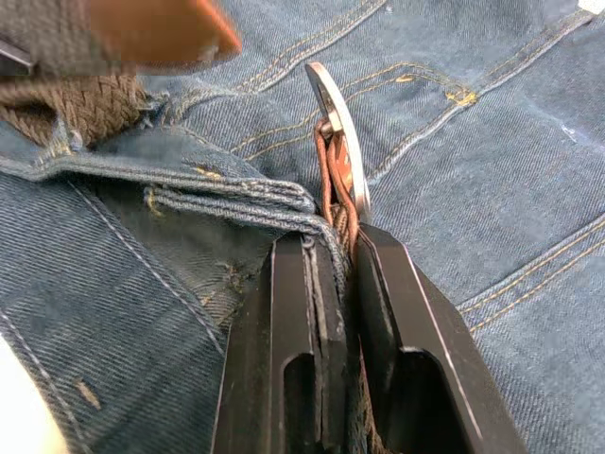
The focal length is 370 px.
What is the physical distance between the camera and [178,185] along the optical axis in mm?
96

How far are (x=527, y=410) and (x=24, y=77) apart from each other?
172 mm

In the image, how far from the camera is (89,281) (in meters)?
0.103

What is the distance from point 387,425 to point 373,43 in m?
0.189

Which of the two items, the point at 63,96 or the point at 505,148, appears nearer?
the point at 63,96

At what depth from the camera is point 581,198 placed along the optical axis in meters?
0.150

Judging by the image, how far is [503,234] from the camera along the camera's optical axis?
0.138 meters

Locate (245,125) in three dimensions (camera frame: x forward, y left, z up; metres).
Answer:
(0.147, 0.023, 0.038)

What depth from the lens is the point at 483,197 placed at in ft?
0.481

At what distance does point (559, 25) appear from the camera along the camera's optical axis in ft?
0.701

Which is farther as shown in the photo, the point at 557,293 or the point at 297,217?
the point at 557,293

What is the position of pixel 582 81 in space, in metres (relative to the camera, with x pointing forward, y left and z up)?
(0.200, -0.150, 0.075)

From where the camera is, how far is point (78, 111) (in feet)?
0.387

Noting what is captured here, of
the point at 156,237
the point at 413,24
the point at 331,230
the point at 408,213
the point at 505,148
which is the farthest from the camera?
the point at 413,24

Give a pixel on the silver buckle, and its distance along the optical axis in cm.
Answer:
(333, 105), 9.9 cm

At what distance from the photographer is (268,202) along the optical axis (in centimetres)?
8.9

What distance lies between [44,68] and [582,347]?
0.182 meters

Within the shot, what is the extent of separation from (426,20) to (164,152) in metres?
0.183
